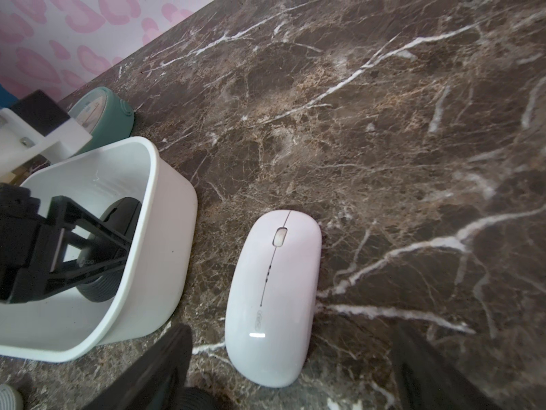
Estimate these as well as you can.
the spot at pixel (63, 21) distance from viewpoint - 47.1 cm
measured depth of the spot at pixel (420, 355) - 7.0 cm
range to the spot at pixel (320, 386) - 14.4 cm
